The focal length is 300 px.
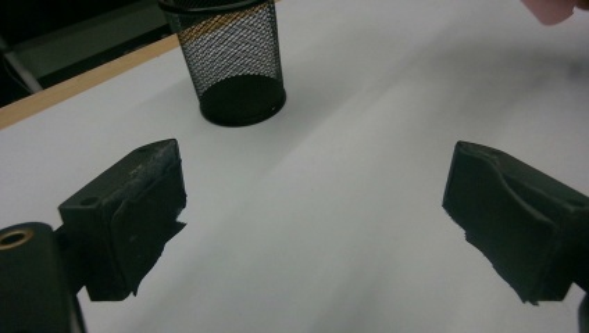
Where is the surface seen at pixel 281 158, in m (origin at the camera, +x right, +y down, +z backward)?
(-0.010, -0.006, -0.233)

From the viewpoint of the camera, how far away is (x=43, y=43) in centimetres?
131.2

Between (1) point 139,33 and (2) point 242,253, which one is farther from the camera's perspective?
(1) point 139,33

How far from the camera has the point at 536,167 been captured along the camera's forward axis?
0.206 m

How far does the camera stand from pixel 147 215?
0.077 metres

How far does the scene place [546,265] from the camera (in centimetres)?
6.4

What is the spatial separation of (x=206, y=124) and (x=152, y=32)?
1787mm

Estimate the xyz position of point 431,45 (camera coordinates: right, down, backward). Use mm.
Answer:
(160, -142, -350)

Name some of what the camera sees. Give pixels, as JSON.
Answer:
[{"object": "mesh cup", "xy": [232, 58]}]

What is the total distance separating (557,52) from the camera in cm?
31.8

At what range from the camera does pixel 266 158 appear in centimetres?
23.4

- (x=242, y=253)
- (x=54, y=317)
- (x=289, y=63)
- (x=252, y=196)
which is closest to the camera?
(x=54, y=317)

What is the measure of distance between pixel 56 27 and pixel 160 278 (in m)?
1.672

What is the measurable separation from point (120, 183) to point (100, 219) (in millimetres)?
10

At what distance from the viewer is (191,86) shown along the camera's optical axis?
12.79 inches

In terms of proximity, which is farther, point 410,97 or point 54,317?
point 410,97

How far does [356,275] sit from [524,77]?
269 millimetres

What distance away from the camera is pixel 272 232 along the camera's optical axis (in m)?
0.186
